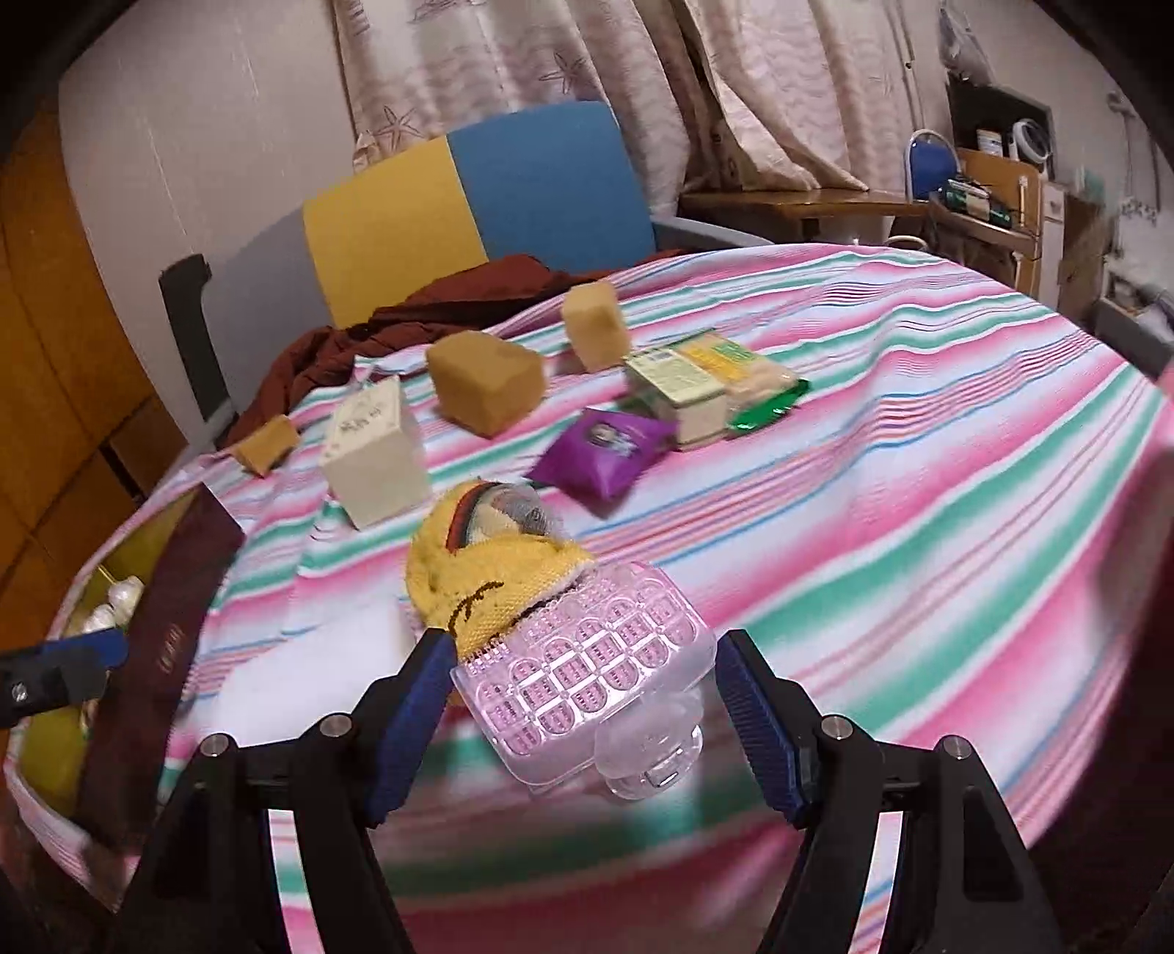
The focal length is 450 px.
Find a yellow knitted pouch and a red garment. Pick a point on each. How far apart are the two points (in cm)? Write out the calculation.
Yellow knitted pouch: at (488, 578), depth ≈ 12.7 cm
Red garment: at (439, 293), depth ≈ 53.8 cm
Difference across the image ≈ 35.9 cm
Depth difference = 53.8 − 12.7 = 41.1 cm
Total distance = √(difference across the image² + depth difference²) = √(35.9² + 41.1²) = 54.6 cm
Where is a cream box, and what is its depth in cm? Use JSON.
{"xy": [378, 452], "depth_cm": 22.1}
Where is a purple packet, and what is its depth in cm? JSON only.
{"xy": [604, 452], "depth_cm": 20.1}
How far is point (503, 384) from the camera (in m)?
0.262
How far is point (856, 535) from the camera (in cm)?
15.6
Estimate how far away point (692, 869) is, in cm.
9.1
